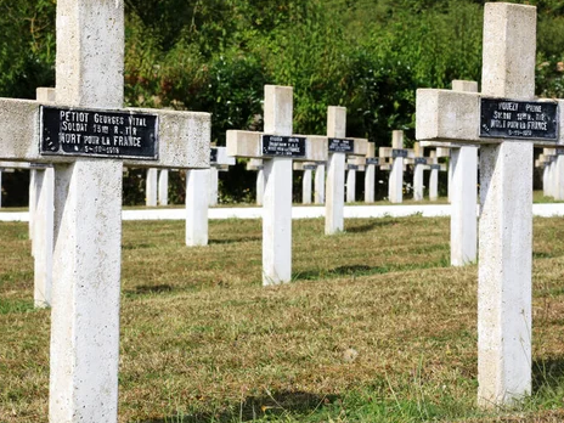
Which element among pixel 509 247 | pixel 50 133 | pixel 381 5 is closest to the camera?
pixel 50 133

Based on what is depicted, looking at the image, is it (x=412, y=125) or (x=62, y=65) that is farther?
(x=412, y=125)

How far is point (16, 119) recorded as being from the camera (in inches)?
232

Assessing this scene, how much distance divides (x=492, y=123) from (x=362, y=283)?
4.79m

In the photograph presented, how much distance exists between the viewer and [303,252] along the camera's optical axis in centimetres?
1587

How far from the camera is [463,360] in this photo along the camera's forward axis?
27.1 ft

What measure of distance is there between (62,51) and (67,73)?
11 centimetres

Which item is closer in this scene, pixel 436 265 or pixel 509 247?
pixel 509 247

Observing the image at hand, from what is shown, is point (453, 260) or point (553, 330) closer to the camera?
point (553, 330)

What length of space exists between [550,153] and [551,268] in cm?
1804

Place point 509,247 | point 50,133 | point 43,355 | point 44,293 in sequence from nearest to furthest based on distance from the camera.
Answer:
point 50,133, point 509,247, point 43,355, point 44,293

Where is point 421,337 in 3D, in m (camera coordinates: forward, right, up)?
(9.07, 0.96, -0.87)

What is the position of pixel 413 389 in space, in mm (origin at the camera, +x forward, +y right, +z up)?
(7293, 733, -989)

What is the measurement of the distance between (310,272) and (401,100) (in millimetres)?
19406

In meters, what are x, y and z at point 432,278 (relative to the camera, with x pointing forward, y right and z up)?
(12.03, 1.38, -0.62)

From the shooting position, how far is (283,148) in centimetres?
1329

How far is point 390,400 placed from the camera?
7.05m

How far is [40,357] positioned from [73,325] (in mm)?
2813

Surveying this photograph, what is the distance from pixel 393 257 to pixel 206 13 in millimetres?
10596

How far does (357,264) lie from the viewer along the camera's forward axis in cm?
1431

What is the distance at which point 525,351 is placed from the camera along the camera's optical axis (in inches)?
288

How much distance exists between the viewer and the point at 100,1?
20.2ft

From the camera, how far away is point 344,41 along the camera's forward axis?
32.8 m
